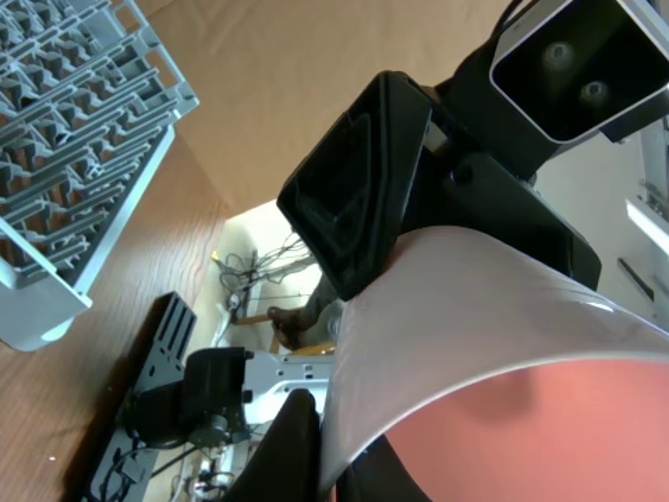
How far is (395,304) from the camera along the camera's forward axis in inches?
3.45

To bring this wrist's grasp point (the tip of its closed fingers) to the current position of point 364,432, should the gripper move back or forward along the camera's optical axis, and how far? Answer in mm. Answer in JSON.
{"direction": "back", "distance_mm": 33}

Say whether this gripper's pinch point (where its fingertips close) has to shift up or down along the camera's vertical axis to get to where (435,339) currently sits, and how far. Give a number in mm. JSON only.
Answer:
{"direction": "up", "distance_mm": 21}

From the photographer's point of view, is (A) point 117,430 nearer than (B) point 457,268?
No

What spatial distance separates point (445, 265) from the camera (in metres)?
0.094

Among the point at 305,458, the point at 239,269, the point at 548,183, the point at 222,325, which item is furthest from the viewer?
the point at 548,183

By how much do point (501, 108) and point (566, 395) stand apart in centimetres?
10.2

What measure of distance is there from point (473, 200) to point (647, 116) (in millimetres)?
60

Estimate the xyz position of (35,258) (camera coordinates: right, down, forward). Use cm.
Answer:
(-24.6, 0.6, 36.5)

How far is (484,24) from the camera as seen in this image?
0.771 m

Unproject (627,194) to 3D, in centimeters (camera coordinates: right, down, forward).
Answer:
(235.7, -45.4, 366.2)

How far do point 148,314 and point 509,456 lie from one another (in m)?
0.597

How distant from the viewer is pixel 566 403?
0.103 meters

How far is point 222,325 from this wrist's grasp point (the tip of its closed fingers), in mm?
2386

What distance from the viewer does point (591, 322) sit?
0.063m

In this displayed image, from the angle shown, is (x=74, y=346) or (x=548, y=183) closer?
(x=74, y=346)

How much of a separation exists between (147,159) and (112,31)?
0.199 m

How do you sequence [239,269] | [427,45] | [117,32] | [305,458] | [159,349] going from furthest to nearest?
[239,269], [427,45], [117,32], [159,349], [305,458]

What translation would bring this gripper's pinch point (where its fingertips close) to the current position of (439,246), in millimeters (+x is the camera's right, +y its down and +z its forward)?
(27, -35, 11)

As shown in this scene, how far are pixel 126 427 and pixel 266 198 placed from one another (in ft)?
1.891

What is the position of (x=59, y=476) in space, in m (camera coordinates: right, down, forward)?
(-0.263, 0.215, 0.422)

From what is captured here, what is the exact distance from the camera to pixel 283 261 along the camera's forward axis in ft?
9.704

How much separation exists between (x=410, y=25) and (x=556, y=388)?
79.1cm

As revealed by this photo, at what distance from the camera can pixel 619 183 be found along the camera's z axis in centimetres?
361.4

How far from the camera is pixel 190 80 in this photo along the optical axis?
2.709 feet

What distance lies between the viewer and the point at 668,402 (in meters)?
0.085

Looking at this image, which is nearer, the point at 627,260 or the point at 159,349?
the point at 159,349
